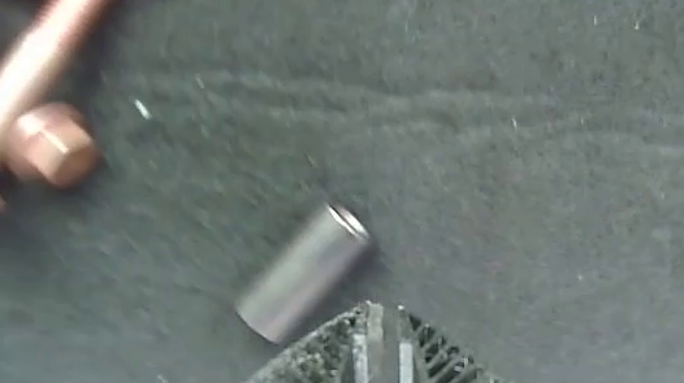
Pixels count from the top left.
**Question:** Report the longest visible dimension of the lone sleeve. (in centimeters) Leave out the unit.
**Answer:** 4.0

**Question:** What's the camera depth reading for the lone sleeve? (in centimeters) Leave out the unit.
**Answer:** 14.7

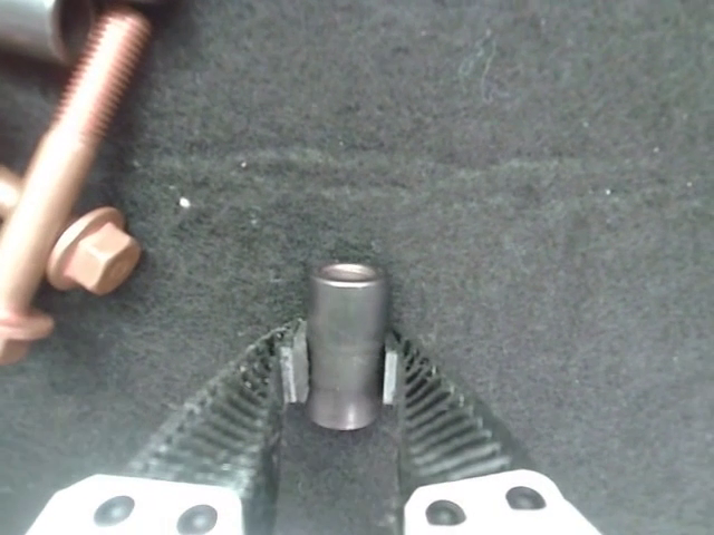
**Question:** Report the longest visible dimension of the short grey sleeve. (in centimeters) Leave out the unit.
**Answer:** 3.8

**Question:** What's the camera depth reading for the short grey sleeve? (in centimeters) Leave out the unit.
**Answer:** 10.7

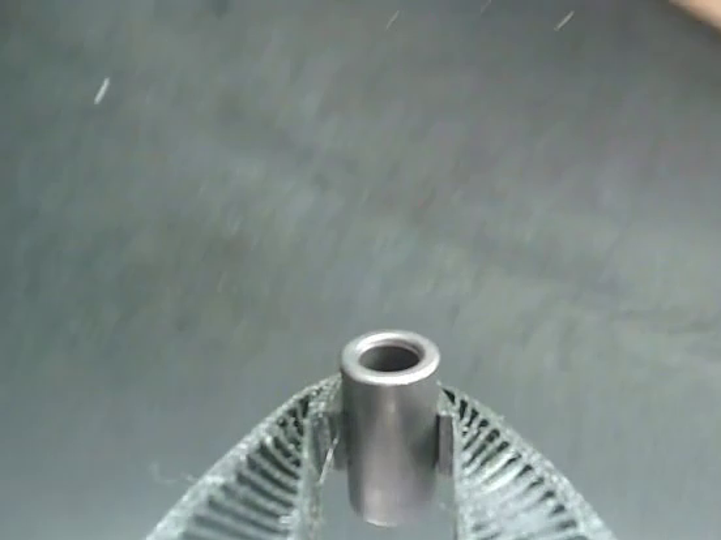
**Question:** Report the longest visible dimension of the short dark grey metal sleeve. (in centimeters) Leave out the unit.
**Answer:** 4.3

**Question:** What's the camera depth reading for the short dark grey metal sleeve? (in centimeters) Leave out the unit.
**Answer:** 11.6

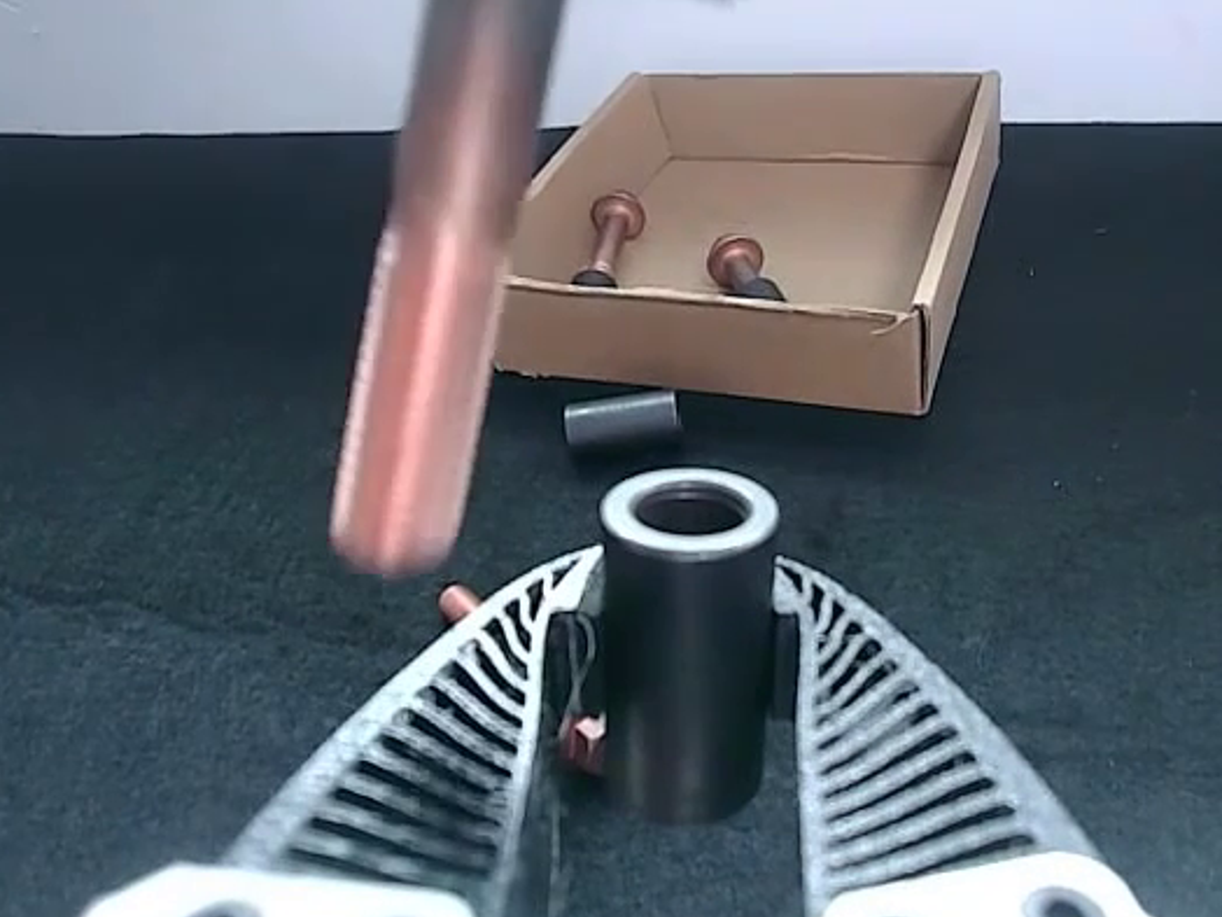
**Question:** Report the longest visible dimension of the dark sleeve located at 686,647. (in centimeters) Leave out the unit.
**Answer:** 4.1

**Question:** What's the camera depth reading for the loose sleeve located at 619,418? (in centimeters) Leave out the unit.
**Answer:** 32.1

